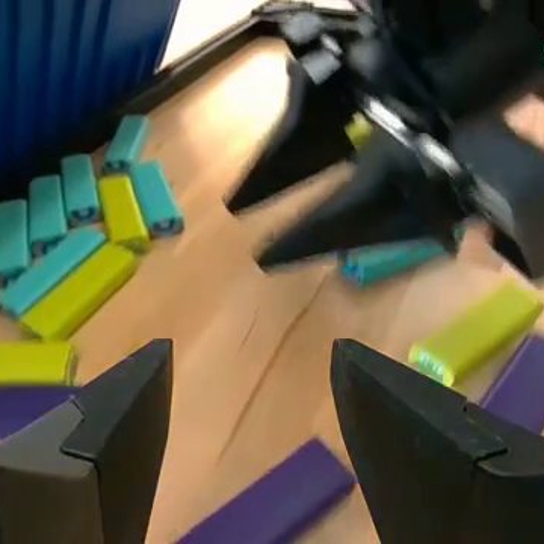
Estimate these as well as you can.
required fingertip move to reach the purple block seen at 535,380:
Right by 14.3 cm / down by 6.7 cm / forward by 10.0 cm
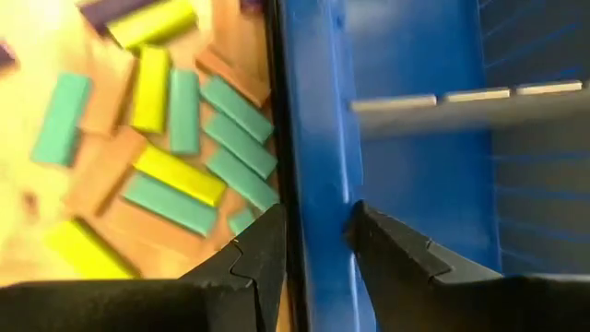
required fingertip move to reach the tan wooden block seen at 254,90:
Left by 5.1 cm / up by 2.1 cm / forward by 20.9 cm
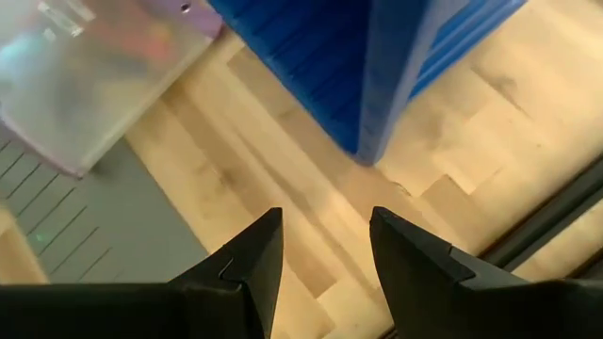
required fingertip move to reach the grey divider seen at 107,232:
Left by 23.8 cm / down by 13.6 cm / forward by 21.0 cm
